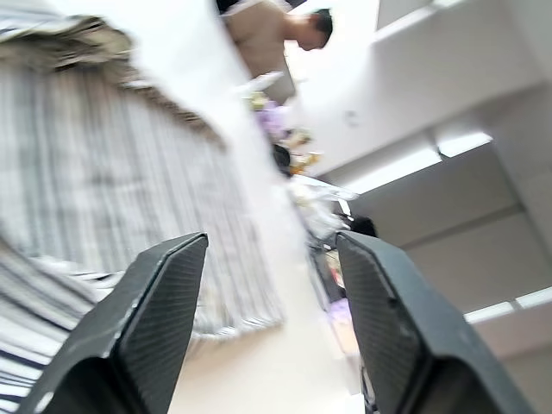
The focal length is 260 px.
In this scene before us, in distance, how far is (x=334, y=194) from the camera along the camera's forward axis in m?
0.931

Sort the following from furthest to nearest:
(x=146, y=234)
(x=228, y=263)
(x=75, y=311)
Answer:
(x=228, y=263) → (x=146, y=234) → (x=75, y=311)

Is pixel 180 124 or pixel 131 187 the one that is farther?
pixel 180 124

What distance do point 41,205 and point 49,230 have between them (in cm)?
1.5

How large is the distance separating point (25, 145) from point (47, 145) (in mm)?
13

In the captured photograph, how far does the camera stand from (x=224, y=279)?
0.294 m

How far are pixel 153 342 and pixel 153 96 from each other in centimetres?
29.2

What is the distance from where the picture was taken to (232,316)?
0.279m

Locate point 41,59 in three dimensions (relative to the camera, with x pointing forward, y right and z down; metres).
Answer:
(0.169, -0.153, -0.108)

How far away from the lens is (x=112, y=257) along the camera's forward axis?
168mm

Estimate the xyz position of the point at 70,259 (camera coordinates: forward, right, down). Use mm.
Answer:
(145, -113, 20)

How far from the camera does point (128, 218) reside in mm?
193

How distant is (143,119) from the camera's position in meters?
0.257

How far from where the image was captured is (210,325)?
0.772ft

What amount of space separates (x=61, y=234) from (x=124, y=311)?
0.413ft

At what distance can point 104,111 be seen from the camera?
21.1cm

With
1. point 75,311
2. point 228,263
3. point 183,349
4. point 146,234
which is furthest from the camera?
point 228,263

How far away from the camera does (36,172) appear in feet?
0.482

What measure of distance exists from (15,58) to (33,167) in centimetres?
7.4

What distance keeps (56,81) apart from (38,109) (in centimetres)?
3.4

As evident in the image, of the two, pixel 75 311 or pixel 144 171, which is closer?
pixel 75 311

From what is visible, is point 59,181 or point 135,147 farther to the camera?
point 135,147

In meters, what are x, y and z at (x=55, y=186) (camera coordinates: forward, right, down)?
(0.154, -0.128, -0.022)
